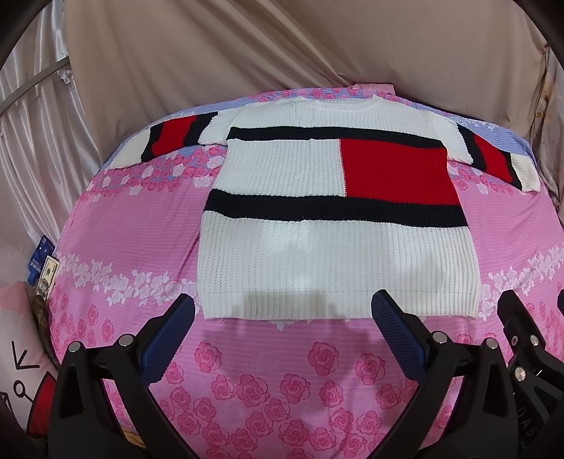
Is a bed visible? yes
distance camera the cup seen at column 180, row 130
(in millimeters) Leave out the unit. no cup visible
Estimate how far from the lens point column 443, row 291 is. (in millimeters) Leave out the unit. 216
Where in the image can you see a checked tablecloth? not found
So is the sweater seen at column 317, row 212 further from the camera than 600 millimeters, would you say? no
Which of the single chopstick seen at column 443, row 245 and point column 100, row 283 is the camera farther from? not found
